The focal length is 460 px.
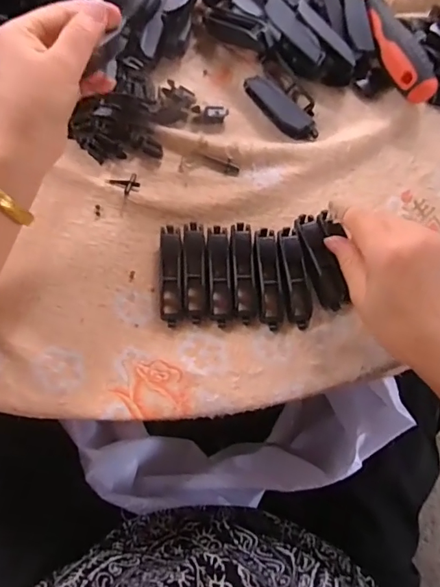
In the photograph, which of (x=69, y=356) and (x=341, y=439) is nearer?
(x=69, y=356)

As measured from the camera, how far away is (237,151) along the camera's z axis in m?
0.374

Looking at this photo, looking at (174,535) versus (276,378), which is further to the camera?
(174,535)

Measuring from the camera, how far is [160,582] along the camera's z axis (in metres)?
0.307

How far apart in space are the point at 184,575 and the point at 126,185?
0.948 feet

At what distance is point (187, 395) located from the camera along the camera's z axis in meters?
0.337

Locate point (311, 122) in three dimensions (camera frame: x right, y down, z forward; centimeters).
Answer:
(7.4, -13.8, 37.3)

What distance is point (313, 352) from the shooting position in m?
0.348

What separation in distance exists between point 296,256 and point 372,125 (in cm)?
13.9

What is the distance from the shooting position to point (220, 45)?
1.335ft

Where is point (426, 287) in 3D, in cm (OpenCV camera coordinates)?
(12.5, -0.4, 27.9)

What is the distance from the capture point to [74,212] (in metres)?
0.366

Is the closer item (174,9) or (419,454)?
(174,9)

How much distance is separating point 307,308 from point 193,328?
3.45 inches

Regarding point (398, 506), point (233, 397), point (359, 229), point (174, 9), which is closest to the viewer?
point (359, 229)

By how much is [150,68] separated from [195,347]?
23.8 cm

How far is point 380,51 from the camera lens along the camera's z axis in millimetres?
380

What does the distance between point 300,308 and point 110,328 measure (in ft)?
0.474

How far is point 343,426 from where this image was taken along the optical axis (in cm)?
53.7

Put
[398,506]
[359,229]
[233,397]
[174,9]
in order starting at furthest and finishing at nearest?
1. [398,506]
2. [174,9]
3. [233,397]
4. [359,229]

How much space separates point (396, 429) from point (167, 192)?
354mm

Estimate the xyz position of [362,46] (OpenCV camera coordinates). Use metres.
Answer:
(0.119, -0.205, 0.385)

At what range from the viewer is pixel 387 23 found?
380 mm
